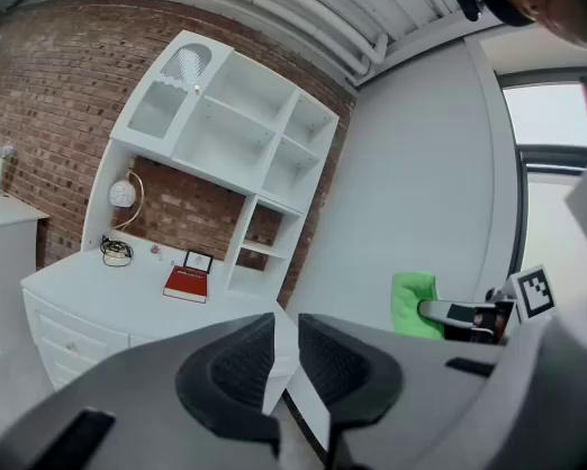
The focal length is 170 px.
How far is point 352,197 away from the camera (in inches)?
44.32

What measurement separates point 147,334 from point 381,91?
2.057 metres

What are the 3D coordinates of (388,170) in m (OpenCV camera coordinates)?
(0.591, -0.396, 0.939)

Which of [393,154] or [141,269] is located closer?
[141,269]

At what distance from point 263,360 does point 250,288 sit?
2.865ft

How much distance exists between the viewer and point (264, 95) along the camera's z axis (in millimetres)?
841

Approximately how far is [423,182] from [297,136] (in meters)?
0.825

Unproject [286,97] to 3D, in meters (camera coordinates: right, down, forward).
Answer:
(-0.036, -0.820, 0.839)

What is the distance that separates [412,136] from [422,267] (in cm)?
77.7

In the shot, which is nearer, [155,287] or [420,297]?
[420,297]

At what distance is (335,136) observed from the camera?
129.1 cm

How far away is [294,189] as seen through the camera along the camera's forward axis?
107.6cm

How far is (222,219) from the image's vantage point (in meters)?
1.010

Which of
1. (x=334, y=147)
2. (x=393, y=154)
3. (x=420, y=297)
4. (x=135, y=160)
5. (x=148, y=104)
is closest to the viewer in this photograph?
(x=420, y=297)

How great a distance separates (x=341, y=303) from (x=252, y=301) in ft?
1.709

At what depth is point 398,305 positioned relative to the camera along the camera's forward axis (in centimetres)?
22.6

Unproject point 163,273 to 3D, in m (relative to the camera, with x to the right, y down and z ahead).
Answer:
(-0.621, 0.191, 0.682)

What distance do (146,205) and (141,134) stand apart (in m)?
0.453

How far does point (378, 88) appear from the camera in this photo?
1.139 meters

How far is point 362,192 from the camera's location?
1.067 metres

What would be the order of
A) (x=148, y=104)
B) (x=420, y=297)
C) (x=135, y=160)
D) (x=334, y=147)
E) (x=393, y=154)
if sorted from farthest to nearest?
(x=334, y=147)
(x=393, y=154)
(x=135, y=160)
(x=148, y=104)
(x=420, y=297)

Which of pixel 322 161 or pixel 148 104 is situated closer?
pixel 148 104

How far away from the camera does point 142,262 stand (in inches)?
26.49
